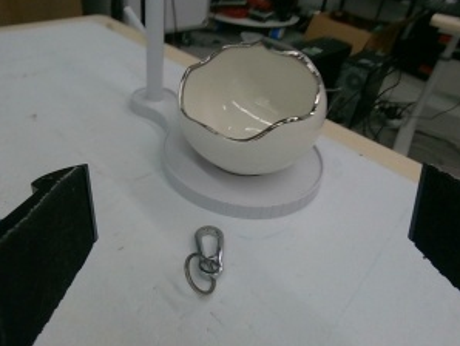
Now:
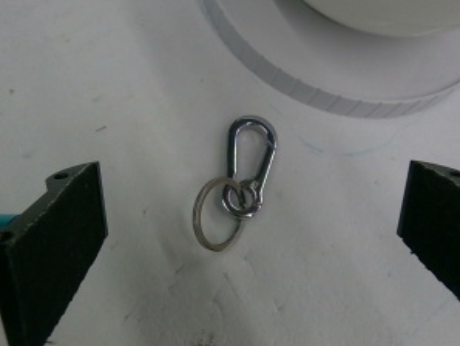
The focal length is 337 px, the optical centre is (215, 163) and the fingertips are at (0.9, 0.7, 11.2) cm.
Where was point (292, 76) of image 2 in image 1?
[223, 201]
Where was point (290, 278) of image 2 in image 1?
[252, 308]
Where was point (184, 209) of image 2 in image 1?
[178, 280]
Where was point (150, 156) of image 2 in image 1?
[152, 257]
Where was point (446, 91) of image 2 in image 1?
[306, 194]
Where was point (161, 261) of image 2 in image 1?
[169, 313]
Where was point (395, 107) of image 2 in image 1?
[282, 207]
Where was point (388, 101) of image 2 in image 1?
[276, 204]
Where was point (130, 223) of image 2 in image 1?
[146, 294]
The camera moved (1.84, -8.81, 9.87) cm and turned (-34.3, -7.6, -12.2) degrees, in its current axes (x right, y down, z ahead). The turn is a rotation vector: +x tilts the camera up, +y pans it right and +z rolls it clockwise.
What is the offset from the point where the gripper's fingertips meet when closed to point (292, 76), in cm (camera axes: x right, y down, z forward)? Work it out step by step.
Match in image 1: (223, 201)
Lens distortion: small
Corrected for the turn = (223, 201) rotated by (34.3, 7.6, 12.2) degrees = (288, -8)
Parallax in y = -8 - 76 = -84 px
Pixels from centre = -8 - 163 = -171 px
Depth = (focal length * move down - pixels from centre * move ahead) / parallax = (337 * (-8.81) - (-171) * 9.87) / (-84) = (-2968.97 - (-1687.77)) / (-84) = -1281.2 / (-84) = 15.3 cm
Right of the camera = (x - centre x) * depth / focal length = (292 - 215) * 15.3 / 337 = 3.5 cm
Down from the camera = (y - centre y) * depth / focal length = (76 - 163) * 15.3 / 337 = -3.9 cm
Offset = (right, down, depth) - fingertips = (3.5, -3.9, 15.3) - (0.9, 0.7, 11.2) = (2.6, -4.6, 4.1) cm
Between the fingers? no
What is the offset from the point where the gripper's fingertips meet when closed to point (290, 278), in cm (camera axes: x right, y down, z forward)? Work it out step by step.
Match in image 1: (252, 308)
Lens distortion: small
Corrected for the turn = (252, 308) rotated by (34.3, 7.6, 12.2) degrees = (286, 108)
Parallax in y = 108 - 278 = -170 px
Pixels from centre = 108 - 163 = -55 px
Depth = (focal length * move down - pixels from centre * move ahead) / parallax = (337 * (-8.81) - (-55) * 9.87) / (-170) = (-2968.97 - (-542.85)) / (-170) = -2426.12 / (-170) = 14.3 cm
Right of the camera = (x - centre x) * depth / focal length = (290 - 215) * 14.3 / 337 = 3.2 cm
Down from the camera = (y - centre y) * depth / focal length = (278 - 163) * 14.3 / 337 = 4.9 cm
Offset = (right, down, depth) - fingertips = (3.2, 4.9, 14.3) - (0.9, 0.7, 11.2) = (2.3, 4.2, 3.1) cm
Between the fingers? no
